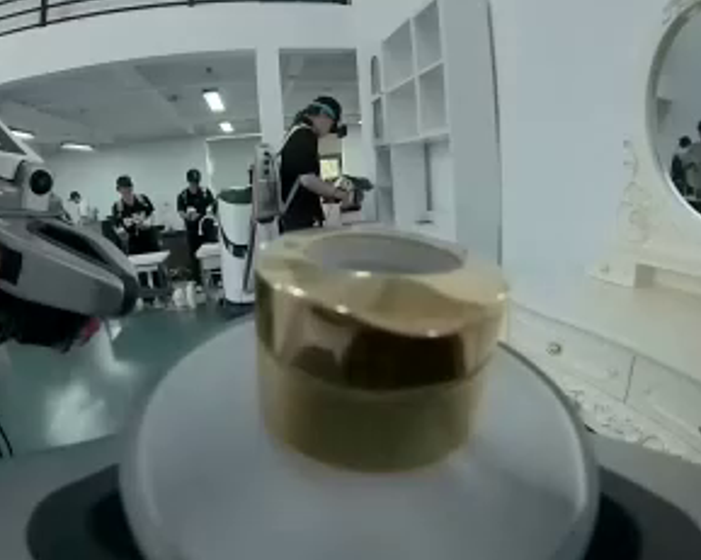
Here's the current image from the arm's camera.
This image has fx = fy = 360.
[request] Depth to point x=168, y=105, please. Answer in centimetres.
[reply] 440.1 centimetres
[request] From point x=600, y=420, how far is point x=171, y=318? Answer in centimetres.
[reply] 323.0 centimetres
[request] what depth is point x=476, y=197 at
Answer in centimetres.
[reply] 155.5 centimetres
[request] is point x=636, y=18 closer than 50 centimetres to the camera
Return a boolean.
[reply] false
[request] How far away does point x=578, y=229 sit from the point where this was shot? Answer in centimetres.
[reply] 119.8 centimetres
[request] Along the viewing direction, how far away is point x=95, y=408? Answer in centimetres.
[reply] 183.9 centimetres
